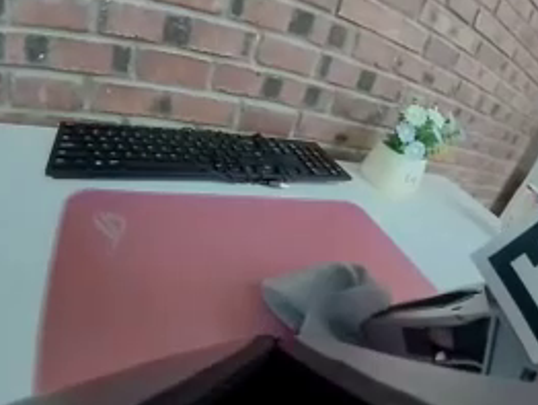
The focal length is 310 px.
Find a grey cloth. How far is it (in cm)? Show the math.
Location: (329, 299)
Edge pixels: (265, 304), (391, 304)
Apparent span = 391 − 265 = 126 px
Real span ≈ 10.1 cm
Depth = focal length × real span ÷ apparent span = 310 × 10.1 ÷ 126 = 24.8 cm
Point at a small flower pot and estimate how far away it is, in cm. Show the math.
Location: (397, 175)
Edge pixels: (364, 162), (419, 181)
Apparent span = √((419 − 364)² + (181 − 162)²) = 58 px
Real span ≈ 11.2 cm
Depth = focal length × real span ÷ apparent span = 310 × 11.2 ÷ 58 = 59.9 cm
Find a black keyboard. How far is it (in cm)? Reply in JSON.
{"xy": [87, 149], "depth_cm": 34.2}
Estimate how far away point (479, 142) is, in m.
0.879
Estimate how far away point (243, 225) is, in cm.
34.3
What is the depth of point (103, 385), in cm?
6.8
